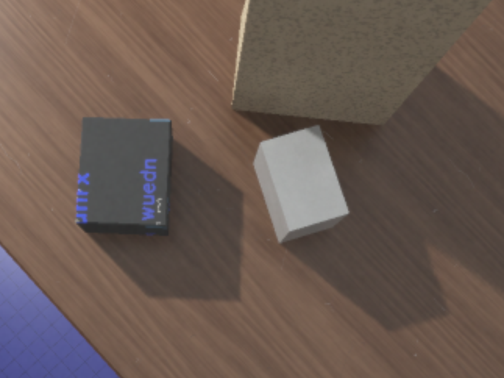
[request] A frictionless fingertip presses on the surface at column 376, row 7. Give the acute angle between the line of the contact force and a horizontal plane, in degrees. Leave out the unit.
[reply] 0
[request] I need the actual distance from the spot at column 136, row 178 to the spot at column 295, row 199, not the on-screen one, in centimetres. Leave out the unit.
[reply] 9.1
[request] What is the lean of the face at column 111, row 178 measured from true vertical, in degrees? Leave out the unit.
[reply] 90
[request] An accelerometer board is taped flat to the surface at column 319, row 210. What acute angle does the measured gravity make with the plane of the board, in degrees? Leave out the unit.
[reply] 90
